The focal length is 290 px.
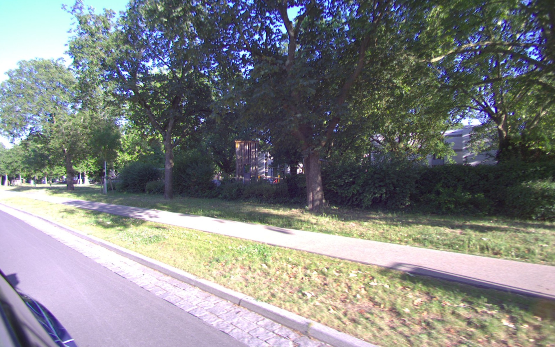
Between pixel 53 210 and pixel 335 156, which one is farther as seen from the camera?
pixel 53 210

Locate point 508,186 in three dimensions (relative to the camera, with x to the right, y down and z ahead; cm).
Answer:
(673, 39, 824)

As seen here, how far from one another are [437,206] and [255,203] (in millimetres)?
7237

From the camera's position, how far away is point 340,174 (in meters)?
9.94

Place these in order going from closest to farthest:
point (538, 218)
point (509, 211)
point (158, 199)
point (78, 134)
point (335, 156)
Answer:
point (538, 218), point (509, 211), point (335, 156), point (158, 199), point (78, 134)

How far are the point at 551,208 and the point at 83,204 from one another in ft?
65.6

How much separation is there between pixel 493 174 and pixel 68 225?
13.0 m

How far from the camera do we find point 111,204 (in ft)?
52.4

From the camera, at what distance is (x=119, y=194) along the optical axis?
2206 cm

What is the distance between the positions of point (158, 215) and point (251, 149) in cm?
1303

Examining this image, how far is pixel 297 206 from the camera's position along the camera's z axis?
1132cm

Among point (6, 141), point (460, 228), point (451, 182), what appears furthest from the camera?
point (6, 141)

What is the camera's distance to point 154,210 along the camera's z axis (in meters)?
12.6

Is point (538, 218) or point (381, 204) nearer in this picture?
point (538, 218)

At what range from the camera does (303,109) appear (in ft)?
27.4

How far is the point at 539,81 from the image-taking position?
6.66m

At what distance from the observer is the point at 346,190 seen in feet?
32.4

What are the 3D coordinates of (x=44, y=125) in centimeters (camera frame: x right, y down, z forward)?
(-2003, -398, 2525)

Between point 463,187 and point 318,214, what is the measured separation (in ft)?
14.9

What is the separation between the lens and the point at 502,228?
6.11 meters

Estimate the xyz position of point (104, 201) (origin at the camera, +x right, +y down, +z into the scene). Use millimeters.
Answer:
(-10392, 1735, 17747)

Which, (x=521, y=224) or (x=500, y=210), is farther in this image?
(x=500, y=210)

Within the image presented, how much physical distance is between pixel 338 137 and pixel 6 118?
93.3 feet
